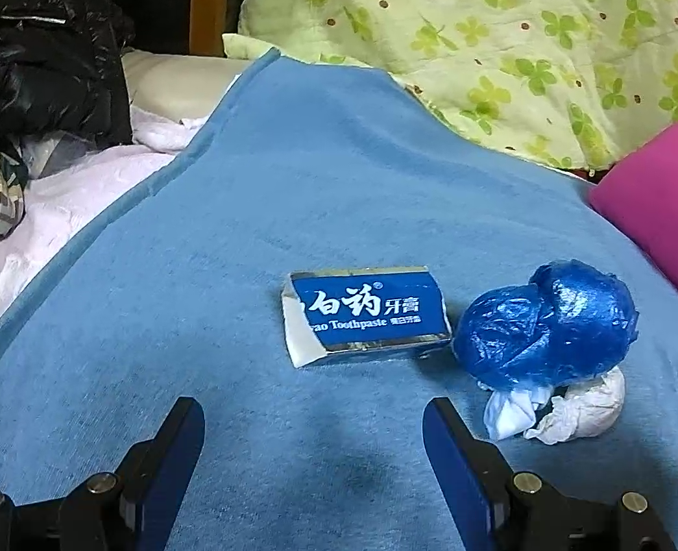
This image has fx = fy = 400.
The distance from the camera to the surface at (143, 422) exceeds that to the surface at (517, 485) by 0.106 m.
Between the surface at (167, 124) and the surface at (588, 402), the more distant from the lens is the surface at (167, 124).
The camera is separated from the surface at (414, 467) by 0.182 m.
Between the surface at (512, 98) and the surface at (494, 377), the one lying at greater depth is the surface at (512, 98).
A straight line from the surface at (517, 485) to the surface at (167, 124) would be 0.588 m long.
